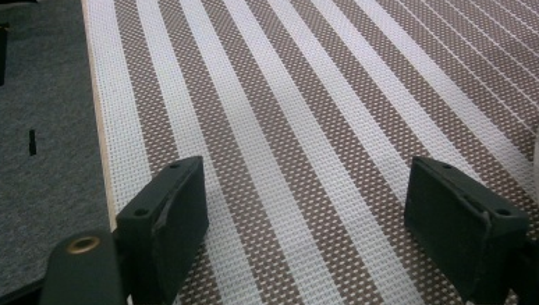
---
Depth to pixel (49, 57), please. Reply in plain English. Estimated at 118.3 cm.
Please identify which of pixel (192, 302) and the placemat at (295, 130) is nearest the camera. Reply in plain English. Pixel (192, 302) sits closer.
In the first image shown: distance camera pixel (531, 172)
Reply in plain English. It's about 11.2 cm away.
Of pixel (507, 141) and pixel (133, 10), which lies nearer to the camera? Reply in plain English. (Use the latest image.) Looks like pixel (507, 141).
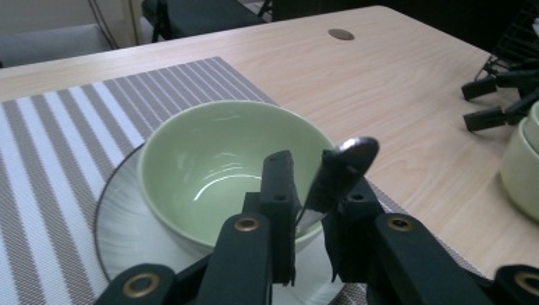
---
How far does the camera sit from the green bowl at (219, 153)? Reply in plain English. About 23.3 cm from the camera.
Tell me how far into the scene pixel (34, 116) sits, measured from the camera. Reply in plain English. The depth is 29.2 cm.
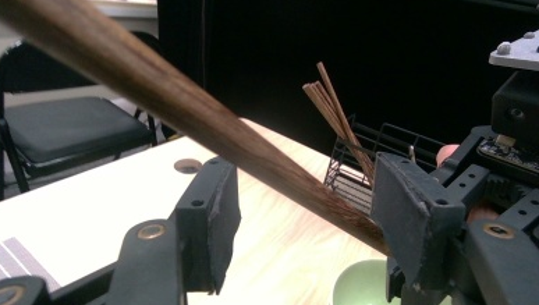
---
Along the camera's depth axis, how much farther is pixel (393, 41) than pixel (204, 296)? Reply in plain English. Around 67.1 cm, I think.
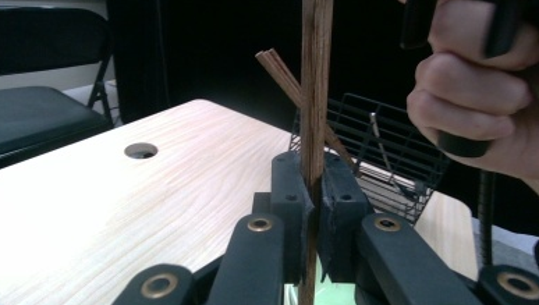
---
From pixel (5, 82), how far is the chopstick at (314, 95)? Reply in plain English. Around 162.1 cm.
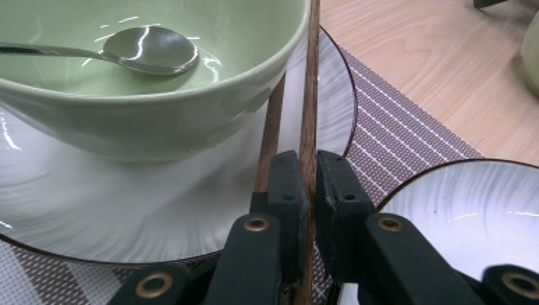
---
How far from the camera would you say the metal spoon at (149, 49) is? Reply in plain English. The depth is 15.1 cm.
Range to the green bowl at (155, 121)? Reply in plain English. 8.6 cm or so.
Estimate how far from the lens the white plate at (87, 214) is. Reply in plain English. Maybe 12.3 cm.
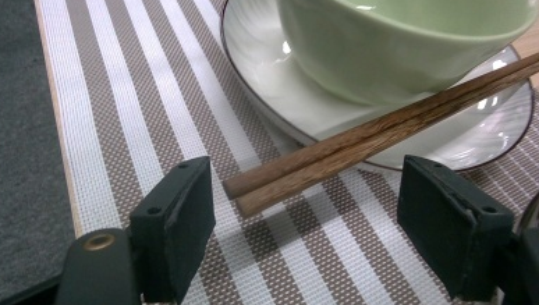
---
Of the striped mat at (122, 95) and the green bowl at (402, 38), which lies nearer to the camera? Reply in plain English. The green bowl sits closer.
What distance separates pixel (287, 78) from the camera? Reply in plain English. Maybe 18.2 cm.
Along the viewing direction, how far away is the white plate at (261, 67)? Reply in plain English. Maybe 17.9 cm.
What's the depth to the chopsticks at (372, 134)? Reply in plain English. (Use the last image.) Estimated at 12.6 cm.
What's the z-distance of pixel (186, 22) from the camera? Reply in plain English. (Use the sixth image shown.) Roughly 20.7 cm.
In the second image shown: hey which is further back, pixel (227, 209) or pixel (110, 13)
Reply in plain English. Pixel (110, 13).
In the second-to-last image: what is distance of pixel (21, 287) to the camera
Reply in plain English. 11.3 cm from the camera.
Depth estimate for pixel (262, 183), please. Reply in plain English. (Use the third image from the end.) Looks like 47.4 cm.
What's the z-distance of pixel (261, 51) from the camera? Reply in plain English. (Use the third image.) Roughly 136.9 cm.
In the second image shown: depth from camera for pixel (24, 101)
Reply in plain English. Roughly 30.5 cm from the viewpoint.
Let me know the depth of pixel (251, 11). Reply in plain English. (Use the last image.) Somewhere near 19.2 cm.
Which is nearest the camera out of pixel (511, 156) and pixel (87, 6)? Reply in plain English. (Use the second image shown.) Pixel (511, 156), I think.
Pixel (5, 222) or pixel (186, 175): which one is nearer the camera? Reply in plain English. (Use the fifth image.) Pixel (5, 222), I think.
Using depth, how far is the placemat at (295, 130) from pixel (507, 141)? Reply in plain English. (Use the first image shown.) About 8.7 cm, straight-line.
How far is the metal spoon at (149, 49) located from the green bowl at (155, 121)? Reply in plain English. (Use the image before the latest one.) I get 8.2 cm.
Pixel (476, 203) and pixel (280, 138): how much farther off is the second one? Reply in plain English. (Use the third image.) Depth difference is 51.5 cm.
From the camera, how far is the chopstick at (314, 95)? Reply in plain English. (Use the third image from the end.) 8.6 cm from the camera.
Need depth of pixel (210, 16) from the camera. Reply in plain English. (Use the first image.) It's roughly 16.4 cm from the lens.
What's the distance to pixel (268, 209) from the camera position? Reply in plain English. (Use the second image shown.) It's about 7.7 cm away.
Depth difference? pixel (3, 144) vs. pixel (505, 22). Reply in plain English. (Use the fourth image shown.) Roughly 70.7 cm farther from the camera.
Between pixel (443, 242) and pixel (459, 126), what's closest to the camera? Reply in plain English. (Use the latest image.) Pixel (443, 242) is closer.
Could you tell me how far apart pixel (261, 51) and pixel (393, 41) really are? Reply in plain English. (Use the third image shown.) Approximately 59.0 cm.
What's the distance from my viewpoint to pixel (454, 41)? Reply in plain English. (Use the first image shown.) 15.1 cm or so.
